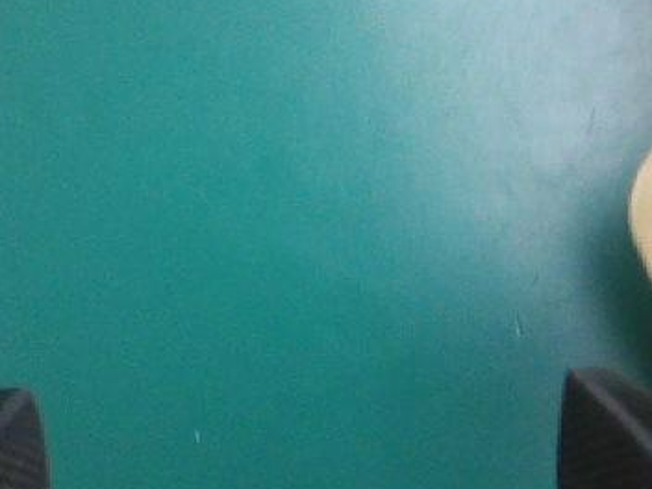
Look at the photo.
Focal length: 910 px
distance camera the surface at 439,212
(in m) It's roughly 0.291 meters from the lens.
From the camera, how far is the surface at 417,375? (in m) Somewhere near 0.289 meters.
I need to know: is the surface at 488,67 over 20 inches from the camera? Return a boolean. false
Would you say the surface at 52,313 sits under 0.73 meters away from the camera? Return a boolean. true
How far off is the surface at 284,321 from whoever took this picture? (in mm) Estimated at 297 millimeters.
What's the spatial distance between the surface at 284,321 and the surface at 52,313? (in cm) 8.1 centimeters or so.
